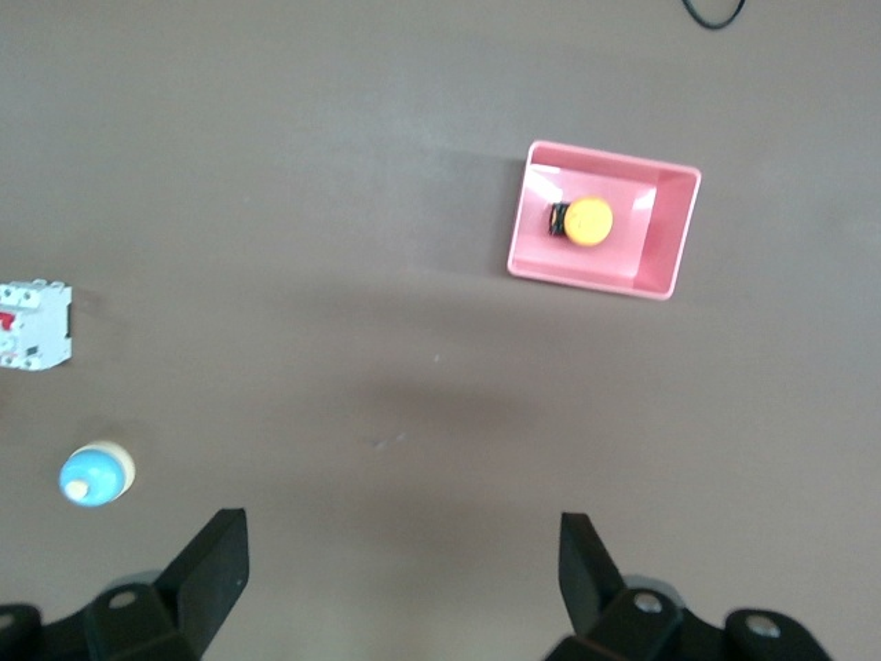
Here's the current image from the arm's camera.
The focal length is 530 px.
breadth of the yellow button - 1.4 inches
nearer item, the yellow button vs the pink box - The yellow button
